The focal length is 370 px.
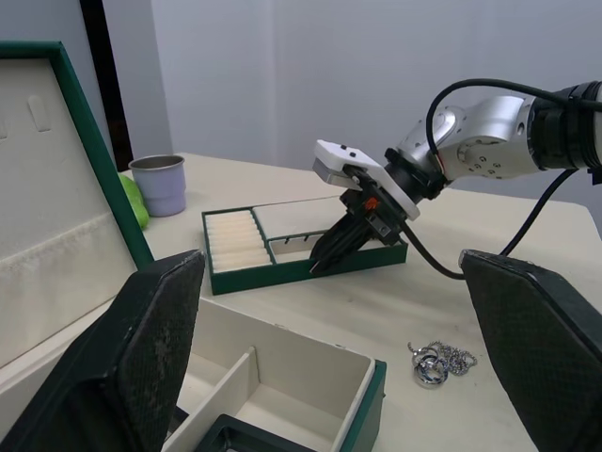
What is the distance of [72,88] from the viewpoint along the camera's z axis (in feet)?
0.773

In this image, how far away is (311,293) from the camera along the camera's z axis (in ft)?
1.157

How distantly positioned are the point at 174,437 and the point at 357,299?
197 mm

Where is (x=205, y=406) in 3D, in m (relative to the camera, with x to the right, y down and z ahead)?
(-0.052, 0.099, 0.203)

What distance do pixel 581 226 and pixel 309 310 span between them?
0.379m

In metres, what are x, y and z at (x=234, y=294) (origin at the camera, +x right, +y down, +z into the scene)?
(-0.062, 0.066, 0.354)

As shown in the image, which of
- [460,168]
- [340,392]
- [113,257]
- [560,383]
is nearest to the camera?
[560,383]

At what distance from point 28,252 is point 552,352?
10.14 inches

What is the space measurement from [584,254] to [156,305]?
0.476 metres

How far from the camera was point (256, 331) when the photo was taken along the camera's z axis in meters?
0.236

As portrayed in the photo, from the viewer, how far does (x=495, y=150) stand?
0.289 m

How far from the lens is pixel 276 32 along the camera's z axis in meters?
1.116

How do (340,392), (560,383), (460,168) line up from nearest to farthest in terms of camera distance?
(560,383), (340,392), (460,168)

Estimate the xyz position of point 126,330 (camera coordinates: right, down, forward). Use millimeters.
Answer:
(-29, 17, 62)

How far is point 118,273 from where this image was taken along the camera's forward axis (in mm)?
265

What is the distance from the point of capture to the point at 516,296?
7.6 centimetres

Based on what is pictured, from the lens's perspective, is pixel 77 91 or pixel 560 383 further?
pixel 77 91

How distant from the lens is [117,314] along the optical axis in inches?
2.58

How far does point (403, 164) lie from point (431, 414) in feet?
0.672

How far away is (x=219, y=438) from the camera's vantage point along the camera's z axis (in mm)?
204

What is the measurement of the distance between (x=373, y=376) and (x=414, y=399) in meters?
0.072

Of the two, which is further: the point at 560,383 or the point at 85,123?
the point at 85,123

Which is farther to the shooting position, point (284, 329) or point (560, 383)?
point (284, 329)
